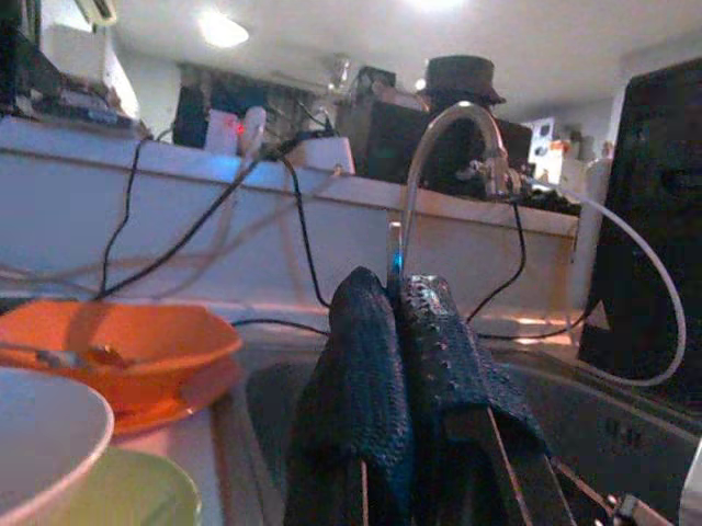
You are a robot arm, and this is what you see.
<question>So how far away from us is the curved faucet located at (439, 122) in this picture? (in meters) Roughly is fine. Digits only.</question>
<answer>0.55</answer>
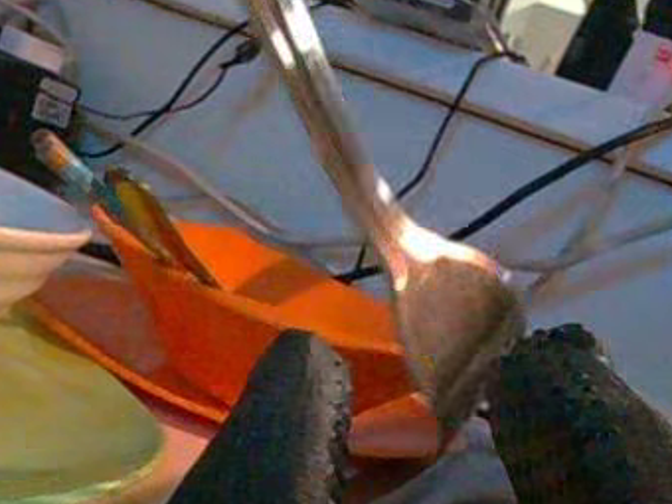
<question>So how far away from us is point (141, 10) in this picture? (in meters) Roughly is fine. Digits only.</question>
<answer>0.69</answer>
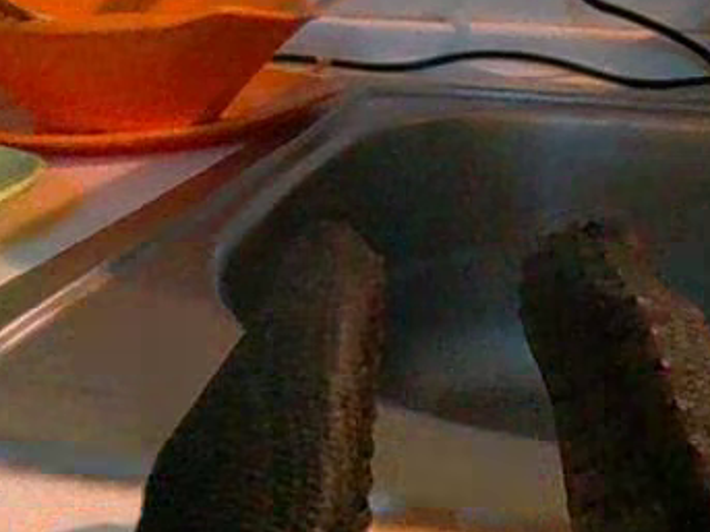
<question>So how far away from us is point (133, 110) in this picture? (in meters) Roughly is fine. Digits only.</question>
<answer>0.36</answer>
